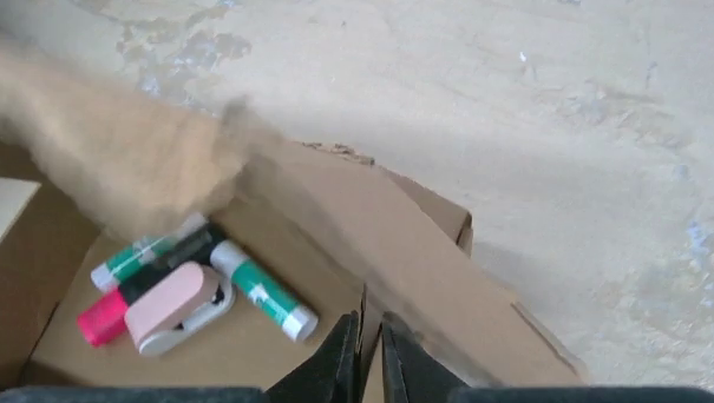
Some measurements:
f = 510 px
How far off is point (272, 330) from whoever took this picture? about 332 mm
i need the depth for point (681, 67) about 356 mm
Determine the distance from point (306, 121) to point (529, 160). about 165 mm
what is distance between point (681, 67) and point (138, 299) about 401 mm
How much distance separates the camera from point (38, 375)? about 342 mm
